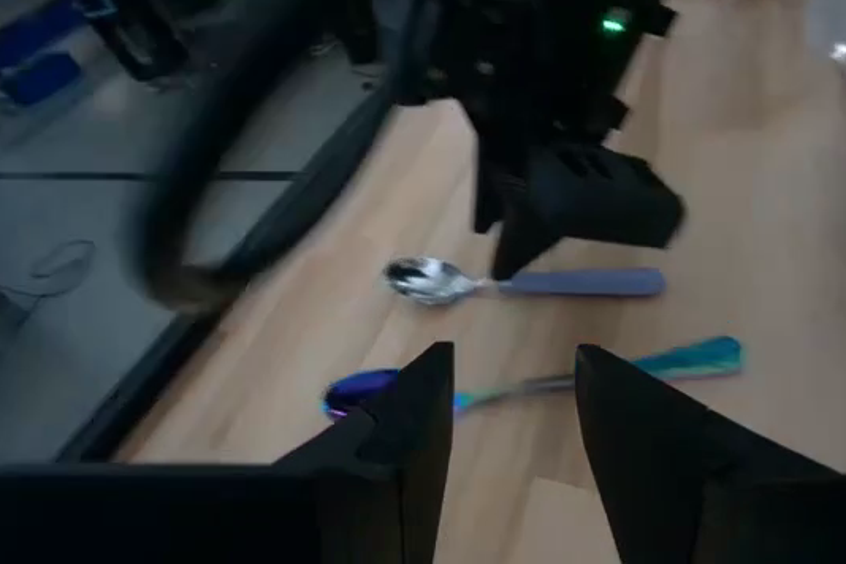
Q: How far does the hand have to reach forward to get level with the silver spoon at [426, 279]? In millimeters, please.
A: 199
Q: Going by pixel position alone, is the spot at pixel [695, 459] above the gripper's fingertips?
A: No.
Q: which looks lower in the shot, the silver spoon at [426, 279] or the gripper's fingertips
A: The gripper's fingertips.
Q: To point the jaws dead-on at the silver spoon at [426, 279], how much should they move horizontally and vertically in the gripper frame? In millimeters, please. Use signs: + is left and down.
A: [41, 50]
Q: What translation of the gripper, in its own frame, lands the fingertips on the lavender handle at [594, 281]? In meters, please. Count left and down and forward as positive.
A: [-0.06, 0.04, 0.18]
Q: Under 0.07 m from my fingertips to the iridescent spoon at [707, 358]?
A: No.
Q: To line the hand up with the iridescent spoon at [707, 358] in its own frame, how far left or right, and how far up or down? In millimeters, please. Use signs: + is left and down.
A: [-99, 62]
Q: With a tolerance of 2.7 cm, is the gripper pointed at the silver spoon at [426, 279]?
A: No.
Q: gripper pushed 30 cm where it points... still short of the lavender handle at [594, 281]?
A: No.
